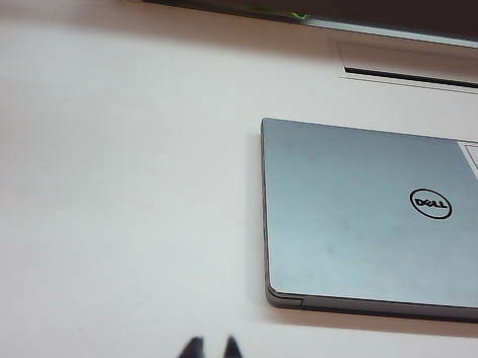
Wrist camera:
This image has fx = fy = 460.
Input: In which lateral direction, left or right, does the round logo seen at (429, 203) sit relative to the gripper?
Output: Right
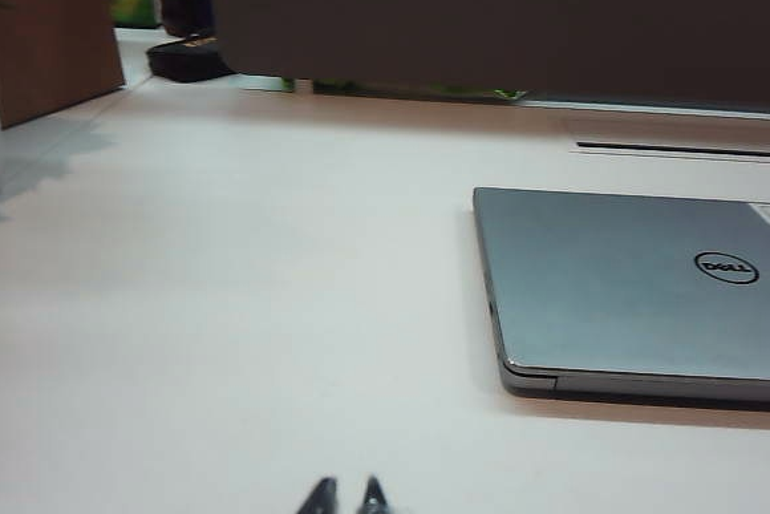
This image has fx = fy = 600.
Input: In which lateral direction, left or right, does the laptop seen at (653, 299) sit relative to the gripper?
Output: Right
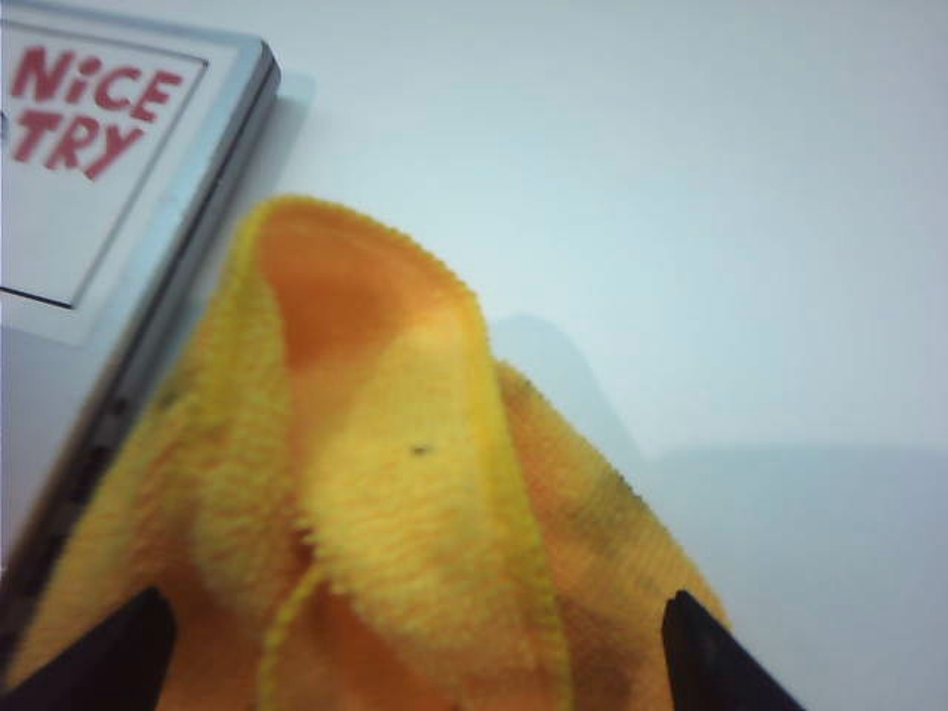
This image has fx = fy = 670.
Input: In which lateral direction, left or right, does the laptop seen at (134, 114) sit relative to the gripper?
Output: Left
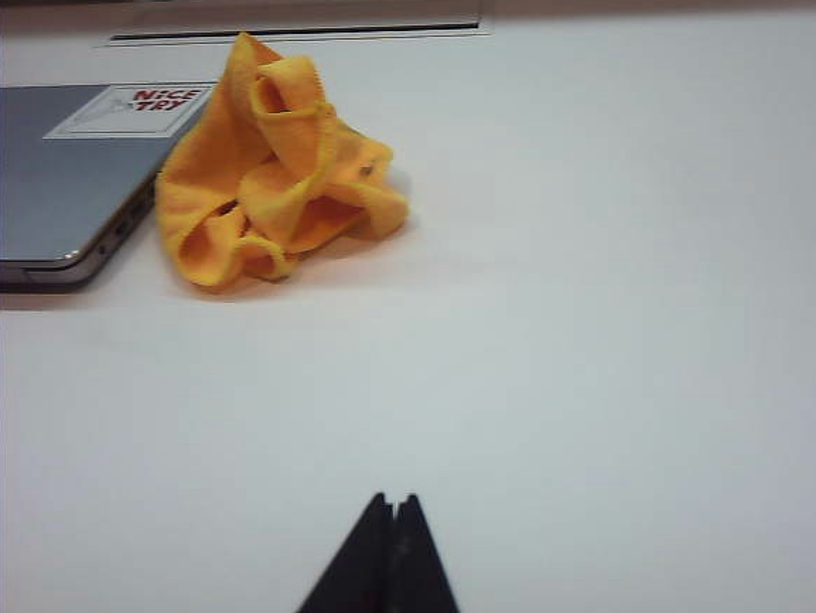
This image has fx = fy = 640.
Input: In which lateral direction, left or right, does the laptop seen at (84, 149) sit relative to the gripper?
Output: Left
